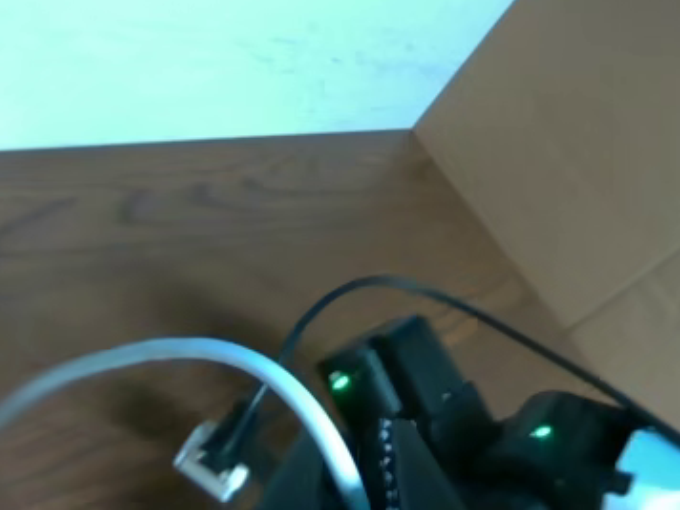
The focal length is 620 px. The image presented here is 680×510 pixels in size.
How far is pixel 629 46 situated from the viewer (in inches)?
30.65

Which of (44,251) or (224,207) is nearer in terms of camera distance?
(44,251)

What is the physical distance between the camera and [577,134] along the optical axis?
84.9 cm

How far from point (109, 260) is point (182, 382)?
13.4 centimetres

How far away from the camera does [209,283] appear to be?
62.3cm

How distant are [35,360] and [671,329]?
0.754m

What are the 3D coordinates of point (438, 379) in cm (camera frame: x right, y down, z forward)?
(5.4, 6.8, 34.0)

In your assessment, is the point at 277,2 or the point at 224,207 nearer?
the point at 277,2

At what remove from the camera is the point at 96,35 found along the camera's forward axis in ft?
1.773

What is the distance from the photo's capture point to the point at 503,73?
0.909 meters

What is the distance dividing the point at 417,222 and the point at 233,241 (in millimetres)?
307

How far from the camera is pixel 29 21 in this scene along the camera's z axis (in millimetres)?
493

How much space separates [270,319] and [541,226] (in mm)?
476

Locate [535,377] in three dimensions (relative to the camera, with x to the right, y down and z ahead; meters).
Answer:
(0.257, 0.160, 0.809)

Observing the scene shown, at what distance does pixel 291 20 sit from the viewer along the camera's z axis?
660 millimetres

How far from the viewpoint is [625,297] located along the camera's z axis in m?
0.849

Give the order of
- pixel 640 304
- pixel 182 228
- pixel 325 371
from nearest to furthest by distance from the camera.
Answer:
pixel 325 371, pixel 182 228, pixel 640 304

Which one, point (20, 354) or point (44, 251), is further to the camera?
point (44, 251)

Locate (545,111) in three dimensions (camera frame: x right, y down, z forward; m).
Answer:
(0.295, -0.206, 0.875)

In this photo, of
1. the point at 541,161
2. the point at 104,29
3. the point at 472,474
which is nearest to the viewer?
the point at 472,474

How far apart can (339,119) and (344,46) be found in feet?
0.487

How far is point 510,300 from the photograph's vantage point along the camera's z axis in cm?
88.7

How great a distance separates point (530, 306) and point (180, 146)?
537mm
